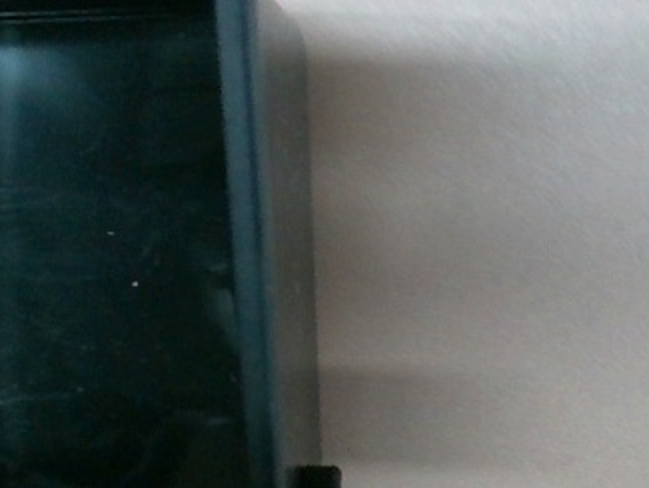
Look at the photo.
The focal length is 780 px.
Query: Does the point at (568, 115) fall at a range of less than 0.12 meters from the camera? True or false?
Result: false
Query: does the point at (46, 49) sit further than 0.3 meters away from the lens
True or false?
Result: false
Query: Find the distance between the point at (378, 105) and the point at (46, 49). Use meters.
Result: 0.085 meters
Query: Does the gap between the lens and the point at (590, 457) exceed 0.1 meters? True or false?
Result: true
Query: The point at (190, 387) to the point at (124, 67), how far in meters?
Result: 0.086 meters
